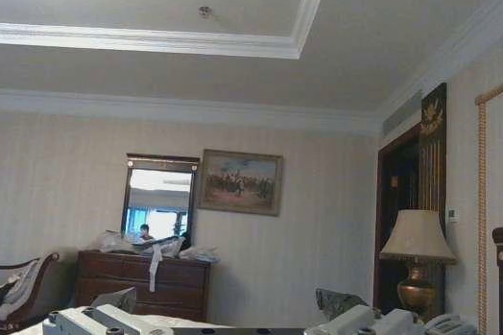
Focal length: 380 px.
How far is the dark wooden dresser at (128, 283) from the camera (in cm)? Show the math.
True size ~ 116.3 cm
Edges: (77, 278), (207, 292)
Size in the image = sqrt((207 - 77)**2 + (292 - 278)**2) = 131 px
Depth = focal length * true size / size in the image = 380 * 116.3 / 131 = 337.4 cm
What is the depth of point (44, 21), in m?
2.92
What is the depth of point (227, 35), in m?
2.92
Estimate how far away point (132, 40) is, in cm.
298.7
